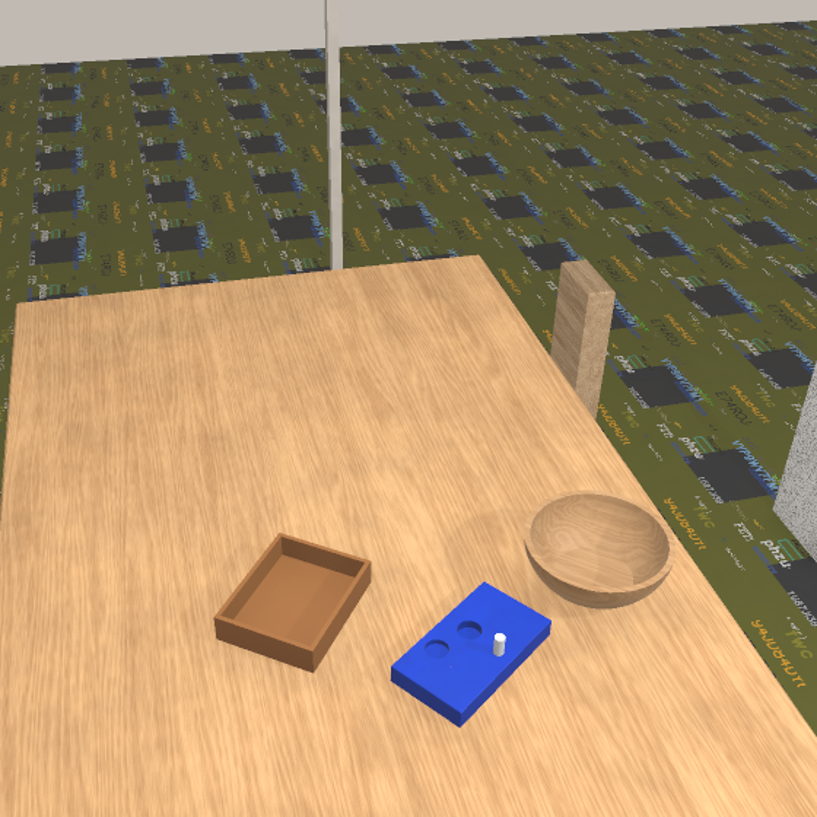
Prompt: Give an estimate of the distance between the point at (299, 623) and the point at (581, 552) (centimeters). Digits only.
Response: 23

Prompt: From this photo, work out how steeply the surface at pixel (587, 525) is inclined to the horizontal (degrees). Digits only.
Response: 54

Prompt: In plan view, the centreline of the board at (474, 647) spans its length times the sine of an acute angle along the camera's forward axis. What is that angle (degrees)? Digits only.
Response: 50

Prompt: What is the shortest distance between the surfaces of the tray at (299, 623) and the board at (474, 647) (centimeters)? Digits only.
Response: 5

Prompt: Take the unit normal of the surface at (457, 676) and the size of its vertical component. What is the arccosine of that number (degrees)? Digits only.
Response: 0

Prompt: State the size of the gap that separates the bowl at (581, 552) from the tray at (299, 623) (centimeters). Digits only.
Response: 12

